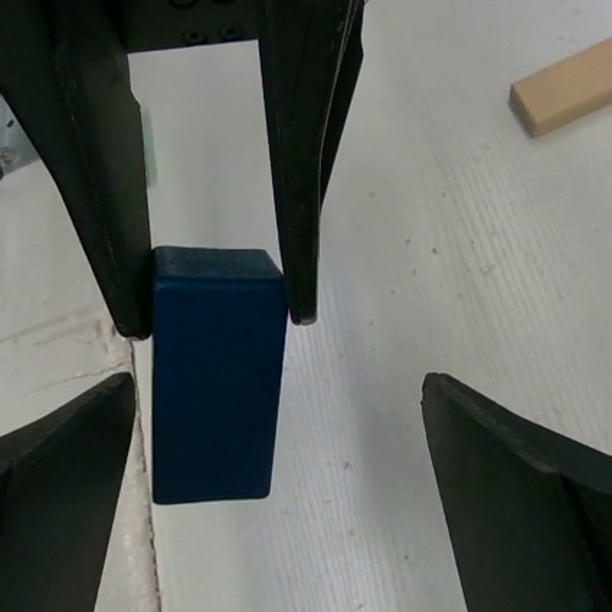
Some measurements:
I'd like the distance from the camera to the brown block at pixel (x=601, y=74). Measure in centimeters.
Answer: 30.0 centimeters
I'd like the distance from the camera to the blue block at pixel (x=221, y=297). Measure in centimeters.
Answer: 13.0 centimeters
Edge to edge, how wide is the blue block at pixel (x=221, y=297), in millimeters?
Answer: 31 millimeters
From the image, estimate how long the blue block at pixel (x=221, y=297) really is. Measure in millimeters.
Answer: 66 millimeters
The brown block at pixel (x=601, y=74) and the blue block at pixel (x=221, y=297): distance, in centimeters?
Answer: 27.8 centimeters
